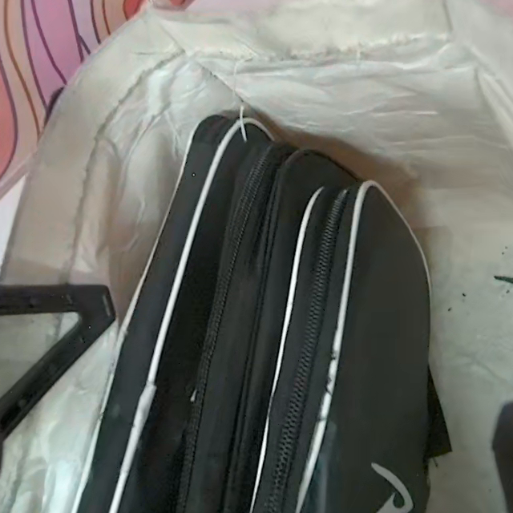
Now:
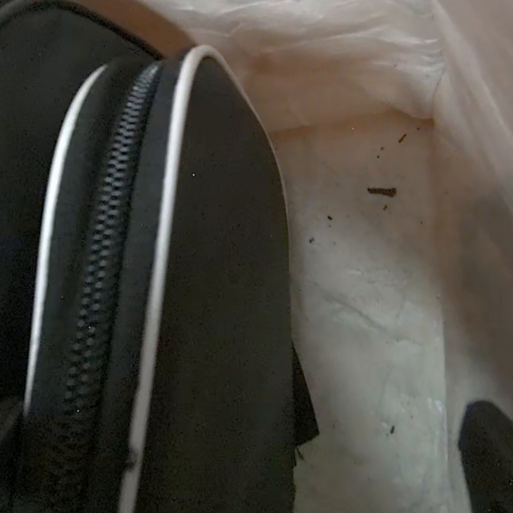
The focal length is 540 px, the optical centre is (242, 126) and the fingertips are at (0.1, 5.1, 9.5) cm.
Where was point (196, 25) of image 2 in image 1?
[381, 159]
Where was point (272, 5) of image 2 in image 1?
[427, 152]
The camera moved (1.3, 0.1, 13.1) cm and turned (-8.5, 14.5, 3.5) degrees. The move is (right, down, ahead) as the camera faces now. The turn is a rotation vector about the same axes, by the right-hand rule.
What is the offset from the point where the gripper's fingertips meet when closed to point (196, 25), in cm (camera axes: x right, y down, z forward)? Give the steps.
Match in image 1: (381, 159)
Lens distortion: small, but non-square pixels can throw off triangulation
Depth ≈ 16.6 cm
Right of the camera ≈ -1.4 cm
Down from the camera ≈ -2.9 cm
From the fingertips = (right, down, depth) - fingertips = (-1.4, -2.9, 16.6) - (0.1, 5.1, 9.5) = (-1.5, -8.0, 7.1) cm
Would closing now pinch that exact spot? no
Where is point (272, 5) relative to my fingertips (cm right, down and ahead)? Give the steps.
Match in image 1: (427, 152)
Lens distortion: small, but non-square pixels can throw off triangulation
Depth ≈ 15.2 cm
Right of the camera ≈ 0.8 cm
Down from the camera ≈ -3.2 cm
From the fingertips = (right, down, depth) - fingertips = (0.8, -3.2, 15.2) - (0.1, 5.1, 9.5) = (0.7, -8.3, 5.7) cm
Would closing now pinch that exact spot? no
